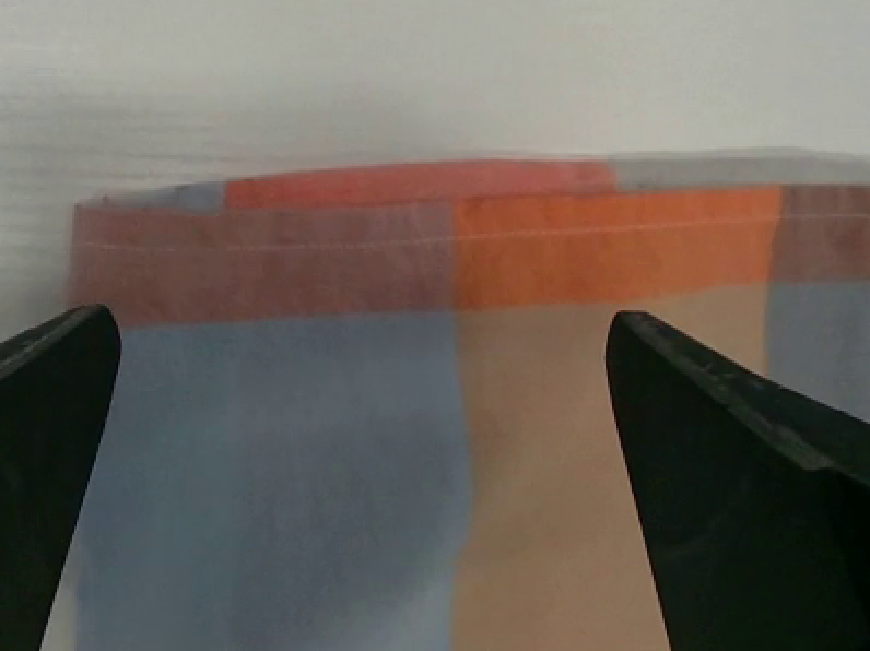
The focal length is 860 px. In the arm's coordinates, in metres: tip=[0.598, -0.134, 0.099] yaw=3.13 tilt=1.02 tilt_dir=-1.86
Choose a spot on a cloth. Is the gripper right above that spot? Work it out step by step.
Cloth: pixel (425, 438)
Spot straight below the gripper: (275, 318)
Error right in the picture ≈ 0.038 m
Error up in the picture ≈ -0.031 m
Picture right, in the arm's axes = (cos(yaw), sin(yaw)) = (cos(3.13), sin(3.13)) = (-1.000, 0.012)
Picture up, in the arm's axes = (-sin(yaw), cos(yaw)) = (-0.012, -1.000)
Move = error right × picture right + error up × picture up = 0.038 × (-1.000, 0.012) + (-0.031) × (-0.012, -1.000) = (-0.038, 0.031) m
Target = tip + move = (0.598, -0.134) + (-0.038, 0.031) = (0.560, -0.103) m
Length of the move = √((-0.038)² + 0.031²) = 0.049 m
Lined up (within 0.02 m)? 0.049 ≥ 0.02, so no
